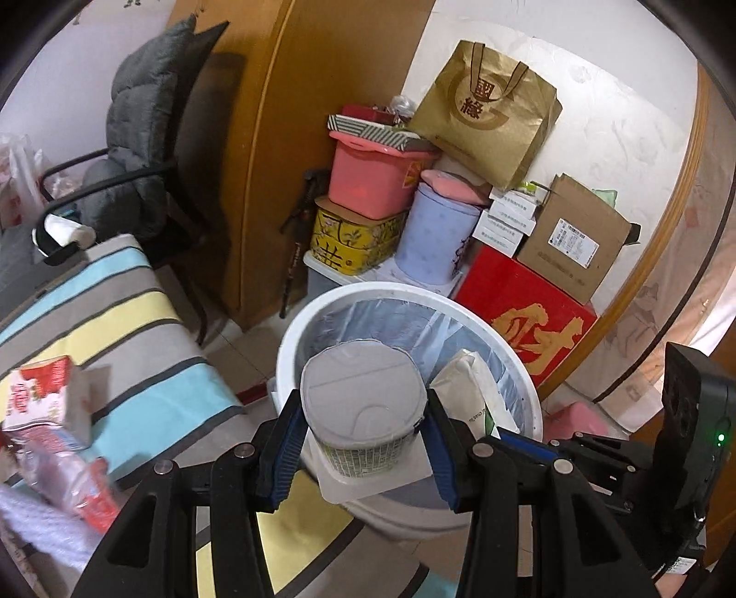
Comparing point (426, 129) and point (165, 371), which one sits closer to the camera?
point (165, 371)

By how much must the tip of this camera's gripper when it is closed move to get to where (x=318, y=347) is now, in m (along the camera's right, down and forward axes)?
(-0.046, -0.010, 0.147)

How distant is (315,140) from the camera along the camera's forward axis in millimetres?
594

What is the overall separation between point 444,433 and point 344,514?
94mm

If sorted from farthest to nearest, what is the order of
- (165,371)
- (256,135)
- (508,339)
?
(508,339), (256,135), (165,371)

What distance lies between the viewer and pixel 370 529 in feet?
0.430

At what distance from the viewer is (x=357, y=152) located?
0.592 m

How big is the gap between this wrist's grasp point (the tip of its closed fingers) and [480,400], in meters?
0.086

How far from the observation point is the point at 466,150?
52.8cm

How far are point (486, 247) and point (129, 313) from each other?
729mm

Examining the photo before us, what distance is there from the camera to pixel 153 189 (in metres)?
0.356

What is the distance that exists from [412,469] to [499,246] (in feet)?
2.160

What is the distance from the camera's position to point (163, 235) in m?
0.443

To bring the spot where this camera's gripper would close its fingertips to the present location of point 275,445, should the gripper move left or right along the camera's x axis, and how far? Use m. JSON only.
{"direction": "left", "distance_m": 0.027}

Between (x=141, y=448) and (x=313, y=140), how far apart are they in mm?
706

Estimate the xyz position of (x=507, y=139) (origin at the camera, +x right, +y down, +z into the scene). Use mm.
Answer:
(307, -396, 461)

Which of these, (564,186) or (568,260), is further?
(568,260)

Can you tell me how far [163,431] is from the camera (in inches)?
5.17

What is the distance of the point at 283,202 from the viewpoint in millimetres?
654

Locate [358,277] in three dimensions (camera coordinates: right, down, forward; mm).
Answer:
(-19, -128, 802)

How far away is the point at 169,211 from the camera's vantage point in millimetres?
465

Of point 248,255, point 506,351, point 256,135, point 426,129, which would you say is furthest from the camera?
point 248,255

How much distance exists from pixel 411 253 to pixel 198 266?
0.637 meters

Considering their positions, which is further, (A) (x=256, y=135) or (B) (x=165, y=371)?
(A) (x=256, y=135)

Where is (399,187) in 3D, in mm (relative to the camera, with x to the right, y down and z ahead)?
(88, -346, 665)

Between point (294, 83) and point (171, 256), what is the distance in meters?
0.441

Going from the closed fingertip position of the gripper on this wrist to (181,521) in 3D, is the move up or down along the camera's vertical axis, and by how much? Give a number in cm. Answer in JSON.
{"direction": "down", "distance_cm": 1.9}
